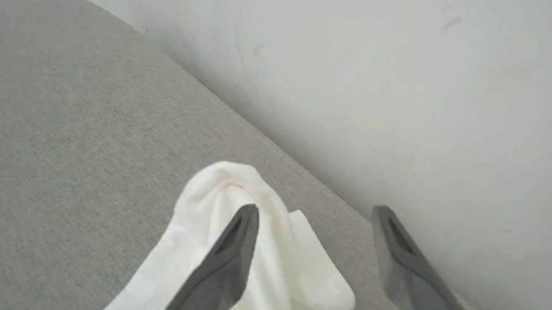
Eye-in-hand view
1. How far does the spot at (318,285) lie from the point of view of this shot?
199 mm.
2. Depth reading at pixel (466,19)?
173 mm.
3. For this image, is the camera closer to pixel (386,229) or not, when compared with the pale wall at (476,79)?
Yep.
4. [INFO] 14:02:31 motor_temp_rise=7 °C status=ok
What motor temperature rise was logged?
The logged motor temperature rise was 7 °C.
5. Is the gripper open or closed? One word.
Open
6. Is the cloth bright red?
No, the cloth is white.
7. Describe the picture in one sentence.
Two dark gripper fingers reach toward a crumpled white cloth on a grey surface beside a pale wall.
